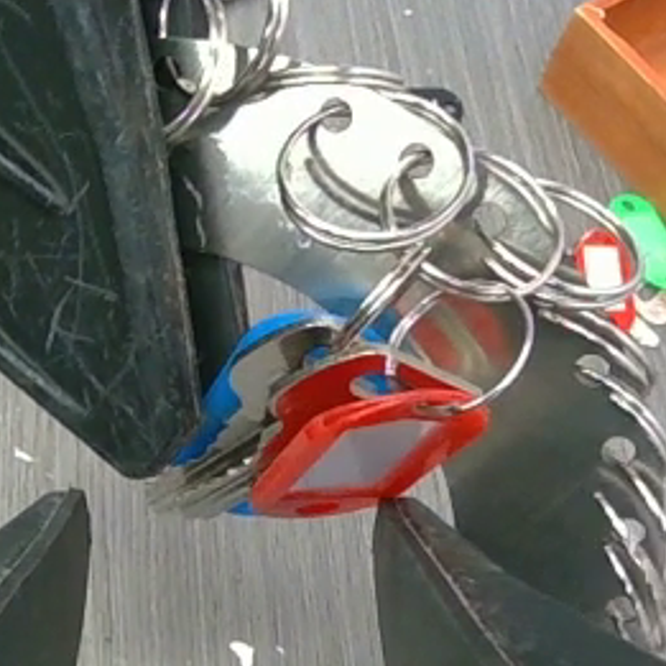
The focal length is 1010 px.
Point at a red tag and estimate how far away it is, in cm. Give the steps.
Location: (350, 450)
Endpoints: (266, 463), (472, 394)
Span in the image = √((472 - 266)² + (463 - 394)²) = 217 px
True span ≈ 2.8 cm
Distance = focal length × true span / span in the image = 1010 × 2.8 / 217 = 13.0 cm
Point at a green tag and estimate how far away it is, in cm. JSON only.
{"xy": [662, 259], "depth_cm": 41.7}
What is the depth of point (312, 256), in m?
0.128
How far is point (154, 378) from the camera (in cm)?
12.7
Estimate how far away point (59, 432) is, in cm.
37.2
